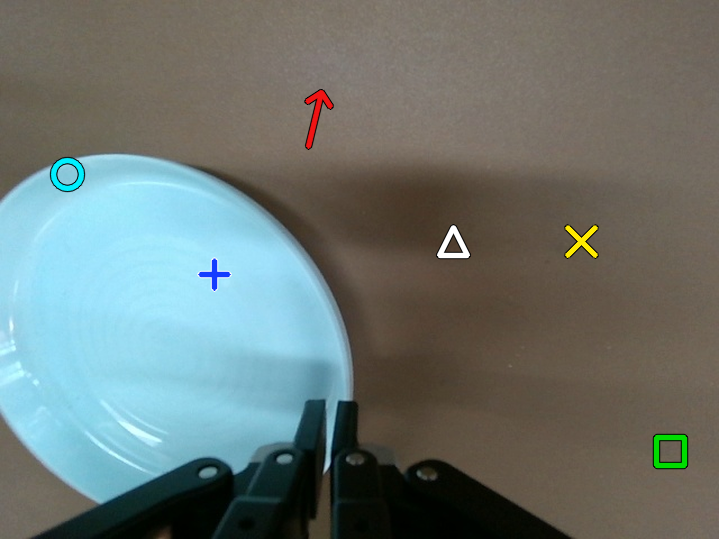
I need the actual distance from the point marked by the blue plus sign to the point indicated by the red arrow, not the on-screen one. 9.1 cm
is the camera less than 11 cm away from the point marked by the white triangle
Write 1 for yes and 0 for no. 0
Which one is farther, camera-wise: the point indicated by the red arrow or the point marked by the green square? the point marked by the green square
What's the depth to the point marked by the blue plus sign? 19.4 cm
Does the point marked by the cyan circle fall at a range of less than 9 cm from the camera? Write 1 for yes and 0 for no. 0
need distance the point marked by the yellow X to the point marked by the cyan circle 21.4 cm
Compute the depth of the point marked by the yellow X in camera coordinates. 17.5 cm
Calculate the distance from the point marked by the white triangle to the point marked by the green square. 14.2 cm
